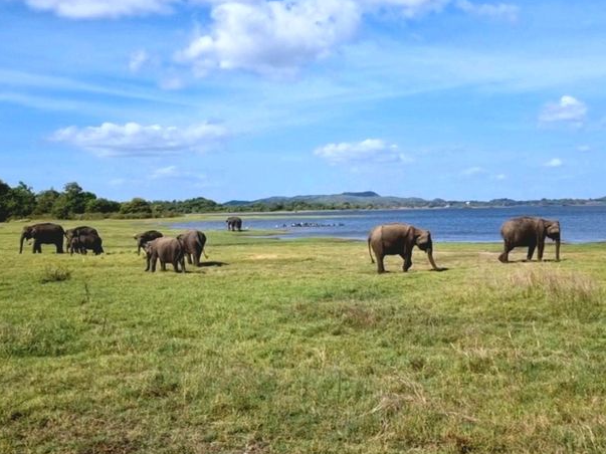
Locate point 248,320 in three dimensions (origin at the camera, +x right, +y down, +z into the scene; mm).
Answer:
(-1041, 1803, 12738)

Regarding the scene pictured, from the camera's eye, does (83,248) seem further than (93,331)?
Yes

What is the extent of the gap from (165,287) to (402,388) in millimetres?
10916

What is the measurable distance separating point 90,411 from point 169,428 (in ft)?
3.74

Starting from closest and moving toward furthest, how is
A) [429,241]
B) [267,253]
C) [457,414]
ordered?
1. [457,414]
2. [429,241]
3. [267,253]

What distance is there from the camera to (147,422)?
727cm

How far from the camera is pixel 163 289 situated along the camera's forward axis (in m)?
17.4

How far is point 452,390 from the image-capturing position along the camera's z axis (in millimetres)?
8238

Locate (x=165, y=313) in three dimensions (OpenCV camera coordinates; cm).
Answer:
(-284, 179, 1369)

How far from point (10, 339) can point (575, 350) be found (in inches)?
355

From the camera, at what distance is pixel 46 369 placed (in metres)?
9.43

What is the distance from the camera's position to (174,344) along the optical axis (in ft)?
35.8

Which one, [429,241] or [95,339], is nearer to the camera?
[95,339]

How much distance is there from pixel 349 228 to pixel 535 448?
65.5 metres

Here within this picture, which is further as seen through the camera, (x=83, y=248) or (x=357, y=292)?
(x=83, y=248)

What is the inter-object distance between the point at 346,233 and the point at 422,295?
147 ft

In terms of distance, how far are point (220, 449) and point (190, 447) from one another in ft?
0.98

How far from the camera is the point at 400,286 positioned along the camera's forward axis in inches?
700

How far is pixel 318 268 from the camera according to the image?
2398 cm

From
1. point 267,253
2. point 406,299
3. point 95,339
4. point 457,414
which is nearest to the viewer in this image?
point 457,414

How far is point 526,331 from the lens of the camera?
11.6 m

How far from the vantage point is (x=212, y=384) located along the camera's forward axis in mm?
8474

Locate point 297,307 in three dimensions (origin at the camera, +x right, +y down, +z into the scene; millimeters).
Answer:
(-104, 1678, 13771)
